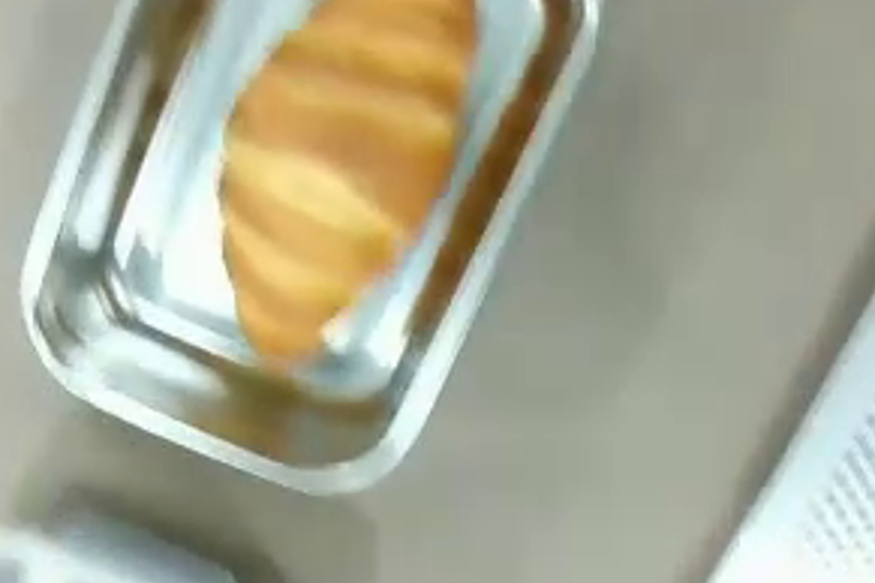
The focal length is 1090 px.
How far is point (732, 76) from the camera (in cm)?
35.1
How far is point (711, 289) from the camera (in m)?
0.372
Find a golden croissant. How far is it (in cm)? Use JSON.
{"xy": [344, 127], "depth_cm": 30.9}
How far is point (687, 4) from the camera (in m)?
0.345
